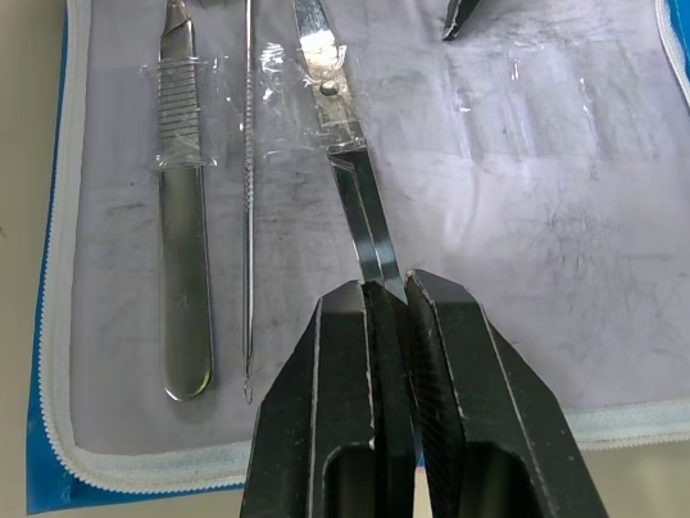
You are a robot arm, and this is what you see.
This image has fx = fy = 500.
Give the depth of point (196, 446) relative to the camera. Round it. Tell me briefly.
About 4 inches from the camera.

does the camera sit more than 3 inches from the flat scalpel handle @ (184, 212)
yes

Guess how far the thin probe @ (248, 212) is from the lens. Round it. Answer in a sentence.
It's 5 inches away.

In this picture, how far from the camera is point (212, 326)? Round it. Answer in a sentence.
I'd say 5 inches.

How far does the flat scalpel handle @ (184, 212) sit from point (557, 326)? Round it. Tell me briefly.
Best guess: 4 inches.

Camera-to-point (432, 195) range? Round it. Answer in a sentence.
It's 5 inches away.

